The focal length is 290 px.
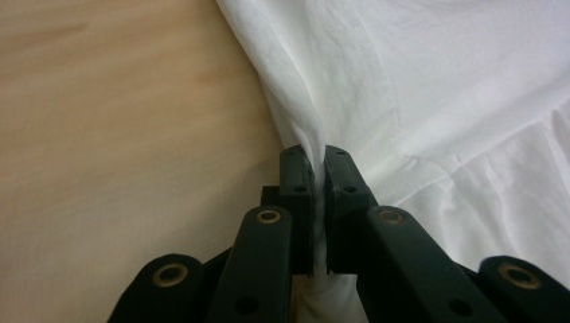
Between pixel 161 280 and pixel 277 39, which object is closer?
pixel 161 280

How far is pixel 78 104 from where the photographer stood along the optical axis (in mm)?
122

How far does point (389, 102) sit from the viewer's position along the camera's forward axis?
13.1 cm

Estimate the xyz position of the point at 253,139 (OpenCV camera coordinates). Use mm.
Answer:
(-13, -9, 124)

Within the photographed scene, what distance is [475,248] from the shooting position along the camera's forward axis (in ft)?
0.35

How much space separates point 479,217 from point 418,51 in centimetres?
9.2

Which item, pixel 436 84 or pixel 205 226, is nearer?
pixel 205 226

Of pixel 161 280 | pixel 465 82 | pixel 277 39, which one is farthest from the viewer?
pixel 465 82

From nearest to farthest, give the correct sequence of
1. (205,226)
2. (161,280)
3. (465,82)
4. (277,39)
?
(161,280) → (205,226) → (277,39) → (465,82)

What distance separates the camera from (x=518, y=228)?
115 mm

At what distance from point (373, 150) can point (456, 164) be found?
38 mm

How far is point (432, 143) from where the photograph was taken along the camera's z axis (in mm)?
127

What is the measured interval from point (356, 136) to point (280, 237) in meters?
0.07

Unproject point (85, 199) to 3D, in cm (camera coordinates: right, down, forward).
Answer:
(-7.2, 1.4, 10.5)

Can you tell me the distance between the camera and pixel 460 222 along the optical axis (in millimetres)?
109

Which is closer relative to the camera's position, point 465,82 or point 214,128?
point 214,128

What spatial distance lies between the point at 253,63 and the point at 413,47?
90mm

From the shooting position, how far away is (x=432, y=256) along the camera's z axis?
0.06 m

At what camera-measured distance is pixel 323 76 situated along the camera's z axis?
0.13 metres

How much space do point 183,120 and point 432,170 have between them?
0.346 feet

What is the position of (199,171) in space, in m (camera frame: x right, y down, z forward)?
(-0.033, 0.004, 0.115)

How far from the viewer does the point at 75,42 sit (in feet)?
0.45

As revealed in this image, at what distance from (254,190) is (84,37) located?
113 mm
